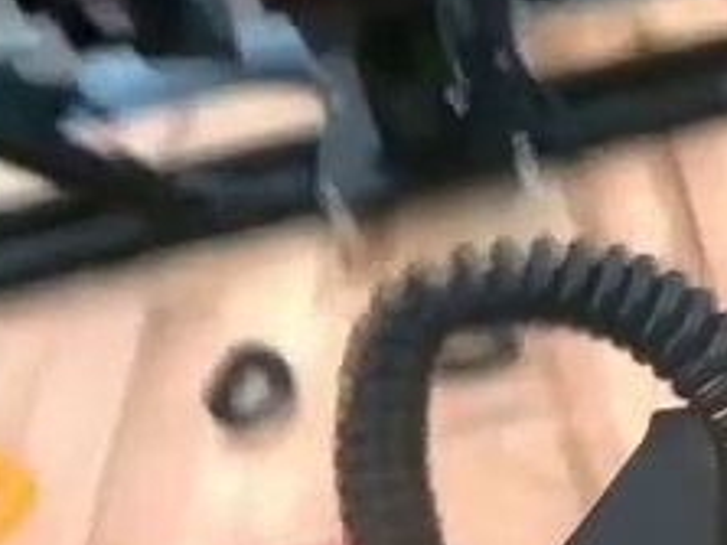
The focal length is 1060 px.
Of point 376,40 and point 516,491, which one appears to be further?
point 376,40

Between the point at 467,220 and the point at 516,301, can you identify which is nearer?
the point at 516,301

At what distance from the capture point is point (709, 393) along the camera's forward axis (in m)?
0.103

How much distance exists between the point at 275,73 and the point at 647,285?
687 mm

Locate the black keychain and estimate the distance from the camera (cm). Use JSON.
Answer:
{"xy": [516, 422], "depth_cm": 45.3}

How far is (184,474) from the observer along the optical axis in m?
0.497

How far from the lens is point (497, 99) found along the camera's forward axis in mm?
600

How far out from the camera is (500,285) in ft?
0.395

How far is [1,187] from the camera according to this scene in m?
0.735

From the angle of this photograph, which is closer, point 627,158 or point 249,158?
point 627,158

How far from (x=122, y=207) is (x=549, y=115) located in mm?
252

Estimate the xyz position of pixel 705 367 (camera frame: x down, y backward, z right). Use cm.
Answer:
(1.0, -10.5, 3.5)

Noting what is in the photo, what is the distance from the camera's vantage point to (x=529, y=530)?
0.407m

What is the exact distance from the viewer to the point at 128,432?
20.91 inches

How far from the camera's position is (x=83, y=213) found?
0.675 m

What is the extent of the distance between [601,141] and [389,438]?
488mm

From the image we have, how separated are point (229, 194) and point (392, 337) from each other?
520 millimetres

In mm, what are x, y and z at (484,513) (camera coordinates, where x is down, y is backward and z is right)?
(96, -422, 49)
